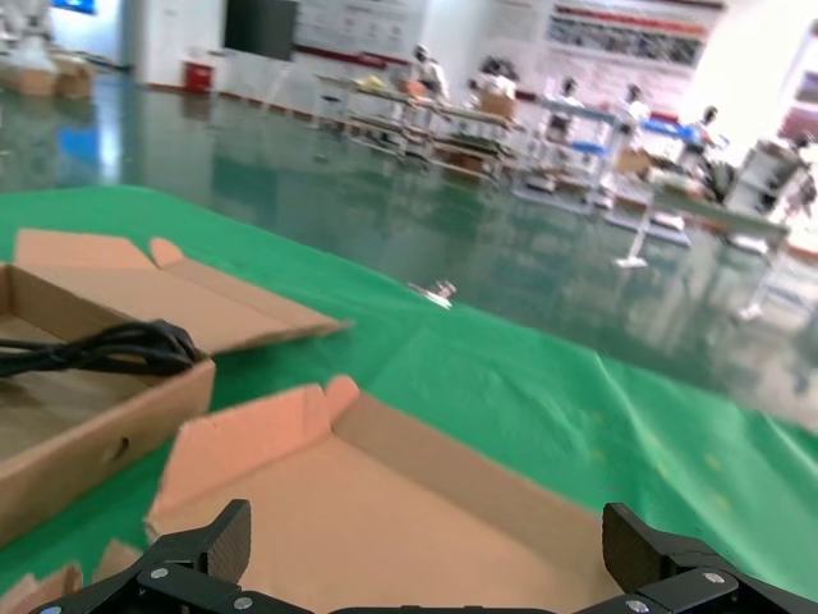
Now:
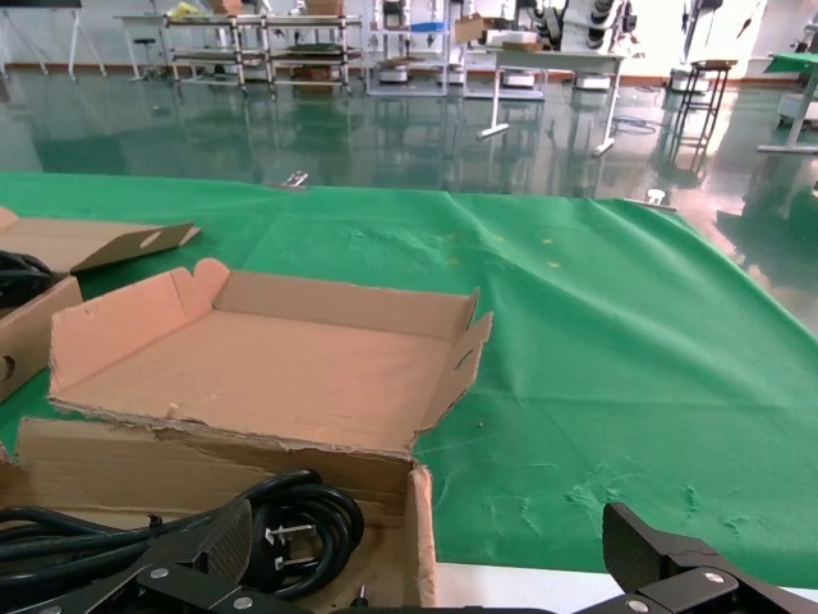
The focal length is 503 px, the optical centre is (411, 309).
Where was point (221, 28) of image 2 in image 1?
[398, 104]
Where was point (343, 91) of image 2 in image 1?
[489, 184]
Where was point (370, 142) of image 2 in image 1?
[498, 237]
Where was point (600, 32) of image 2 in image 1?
[772, 199]
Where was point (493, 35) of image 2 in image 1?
[656, 174]
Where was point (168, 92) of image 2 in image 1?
[334, 145]
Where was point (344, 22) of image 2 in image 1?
[509, 124]
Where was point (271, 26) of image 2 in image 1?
[442, 112]
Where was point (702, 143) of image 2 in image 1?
out of view
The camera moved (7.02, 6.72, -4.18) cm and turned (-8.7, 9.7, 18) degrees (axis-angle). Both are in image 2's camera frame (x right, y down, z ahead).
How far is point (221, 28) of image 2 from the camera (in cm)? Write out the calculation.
In image 1: (398, 104)
Lens distortion: small
With the camera's turn undone = (398, 104) rotated by (8.7, -9.7, -18) degrees = (225, 31)
Shift in x = 225 - 221 = 4 px, too small to triangulate
Estimated depth ≈ 515.1 cm
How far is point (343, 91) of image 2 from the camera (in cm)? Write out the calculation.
In image 1: (489, 184)
Lens distortion: small
With the camera's turn undone = (489, 184) rotated by (8.7, -9.7, -18) degrees = (350, 95)
Shift in x = 350 - 343 = 7 px, too small to triangulate
Estimated depth ≈ 505.9 cm
